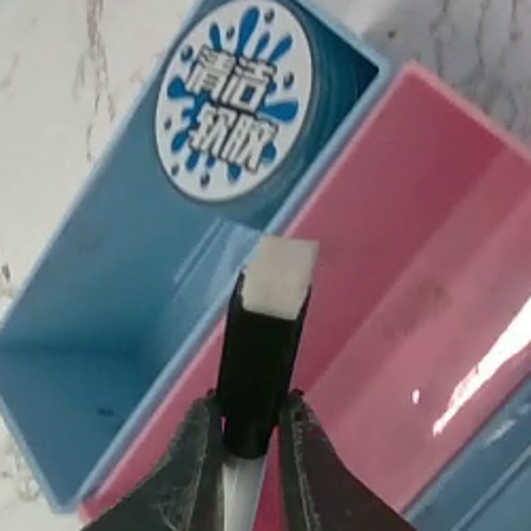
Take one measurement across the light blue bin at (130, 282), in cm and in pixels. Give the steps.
Real span ~ 16.4 cm
Edge pixels: (15, 433), (315, 8)
Span in the image = sqrt((315 - 15)**2 + (433 - 8)**2) = 520 px
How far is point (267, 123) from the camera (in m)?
0.222
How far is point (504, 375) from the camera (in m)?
0.255
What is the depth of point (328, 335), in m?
0.274
